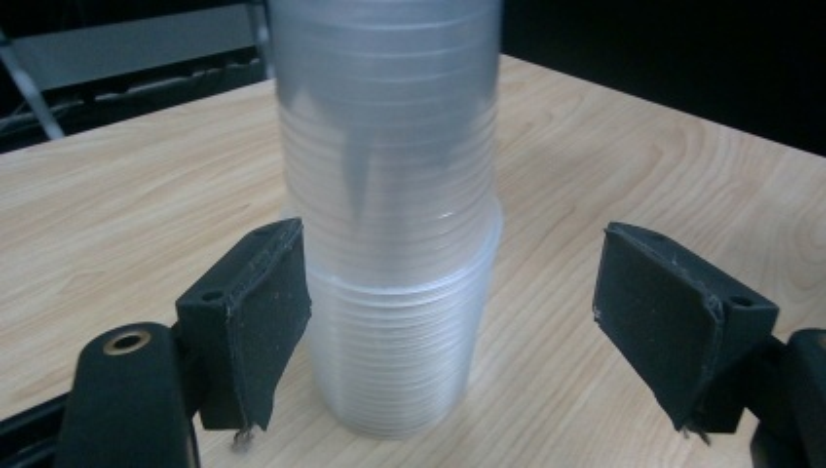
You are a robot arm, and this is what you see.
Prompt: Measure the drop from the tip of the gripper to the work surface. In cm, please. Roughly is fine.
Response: Around 10 centimetres

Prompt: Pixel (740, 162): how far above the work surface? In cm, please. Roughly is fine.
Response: Around 0 centimetres

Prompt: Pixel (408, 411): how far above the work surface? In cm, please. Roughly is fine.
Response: Around 2 centimetres

